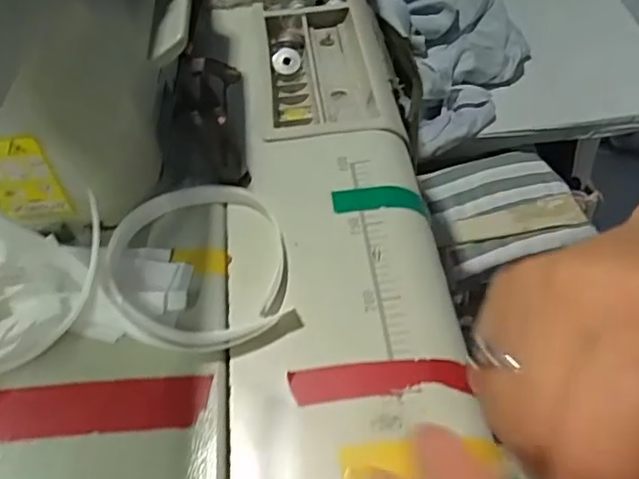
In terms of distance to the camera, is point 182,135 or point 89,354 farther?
point 182,135

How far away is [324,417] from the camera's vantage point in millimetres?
264

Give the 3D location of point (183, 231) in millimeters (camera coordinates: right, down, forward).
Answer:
(-80, -5, 350)

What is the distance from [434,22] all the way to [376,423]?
0.75 meters

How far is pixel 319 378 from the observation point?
27.4 cm

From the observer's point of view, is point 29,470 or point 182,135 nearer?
point 29,470

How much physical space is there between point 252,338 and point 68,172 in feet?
0.42

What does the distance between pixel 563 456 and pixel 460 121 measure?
78.4 centimetres

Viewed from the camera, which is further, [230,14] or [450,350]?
[230,14]

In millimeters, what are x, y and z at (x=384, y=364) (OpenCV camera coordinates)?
(30, 58, 278)

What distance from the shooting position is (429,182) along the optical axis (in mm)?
787

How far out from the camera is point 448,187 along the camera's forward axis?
2.578ft

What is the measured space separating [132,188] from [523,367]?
0.805 ft

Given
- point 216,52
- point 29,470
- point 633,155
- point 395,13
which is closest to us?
point 29,470

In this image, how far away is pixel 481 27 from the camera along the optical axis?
957 millimetres

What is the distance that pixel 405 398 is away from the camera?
267 mm

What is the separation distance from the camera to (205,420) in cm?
26.5

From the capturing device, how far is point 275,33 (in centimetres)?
47.5

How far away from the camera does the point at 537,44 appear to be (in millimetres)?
988

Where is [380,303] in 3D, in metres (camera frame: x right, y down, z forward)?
(0.030, 0.032, 0.298)

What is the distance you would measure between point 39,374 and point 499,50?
85.5 centimetres

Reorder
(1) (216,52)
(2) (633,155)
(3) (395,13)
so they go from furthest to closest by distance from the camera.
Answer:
(2) (633,155) > (3) (395,13) > (1) (216,52)

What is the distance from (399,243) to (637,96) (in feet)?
2.92
